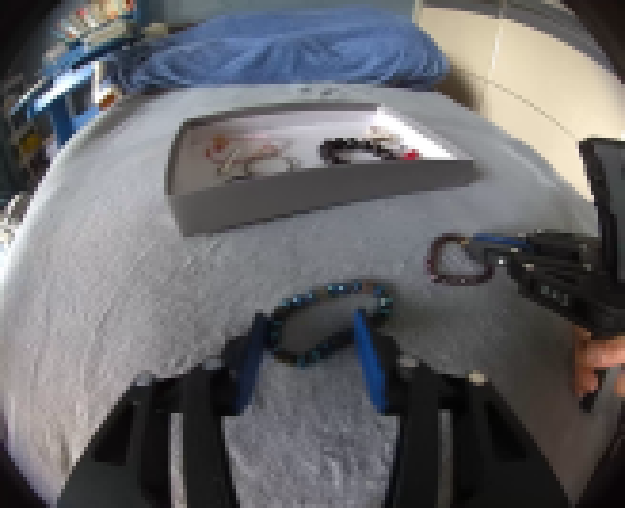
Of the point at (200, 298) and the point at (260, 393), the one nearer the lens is the point at (260, 393).
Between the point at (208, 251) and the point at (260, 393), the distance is 95mm.
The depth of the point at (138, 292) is 121mm.
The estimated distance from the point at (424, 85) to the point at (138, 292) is 1092mm.
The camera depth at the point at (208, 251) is 147mm.
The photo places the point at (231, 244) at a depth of 153mm.
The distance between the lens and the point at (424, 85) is 713mm.
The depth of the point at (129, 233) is 152mm.
